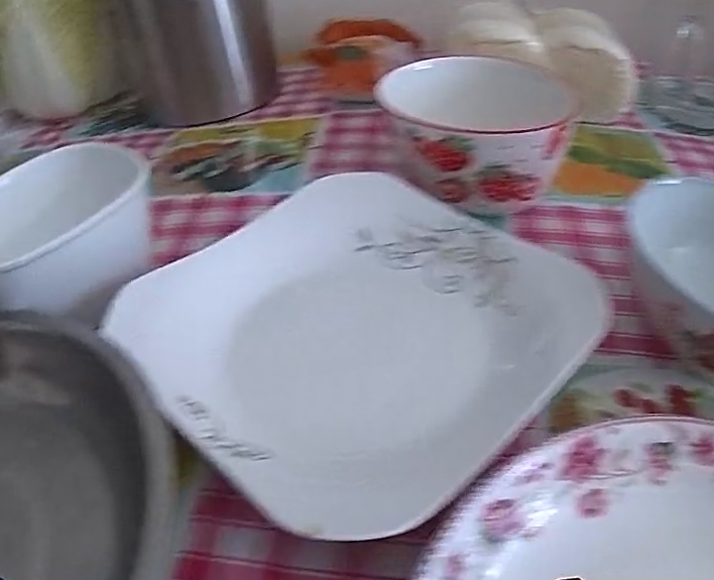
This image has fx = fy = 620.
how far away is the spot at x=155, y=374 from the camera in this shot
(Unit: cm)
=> 22.8 centimeters.
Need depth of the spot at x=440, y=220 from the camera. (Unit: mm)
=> 301 millimeters.
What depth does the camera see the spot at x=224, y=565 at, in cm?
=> 19.0 centimeters.
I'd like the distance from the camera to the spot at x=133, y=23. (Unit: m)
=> 0.446 meters.
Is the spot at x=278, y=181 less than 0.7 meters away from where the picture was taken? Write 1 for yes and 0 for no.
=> 1
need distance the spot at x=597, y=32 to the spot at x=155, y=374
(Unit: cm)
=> 38.7 centimeters.
